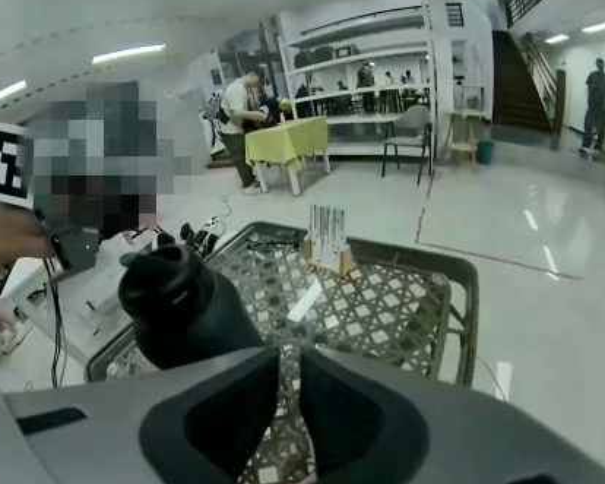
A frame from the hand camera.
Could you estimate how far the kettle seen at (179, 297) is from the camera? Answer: 7.0 inches
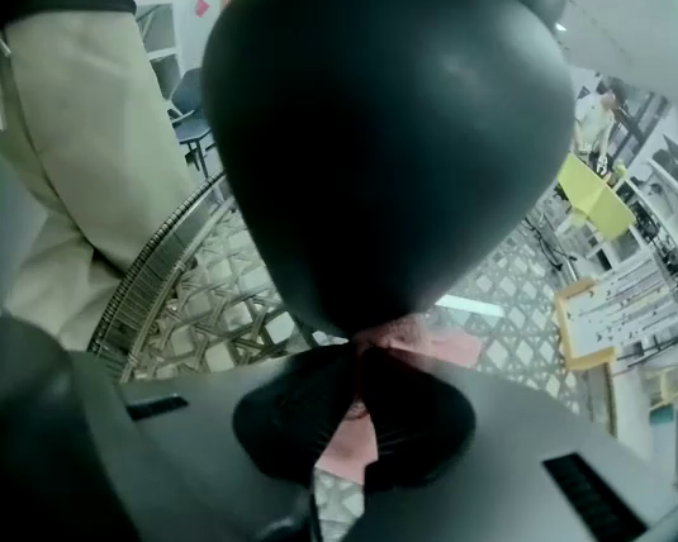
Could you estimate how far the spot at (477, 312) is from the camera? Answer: 6.7 inches
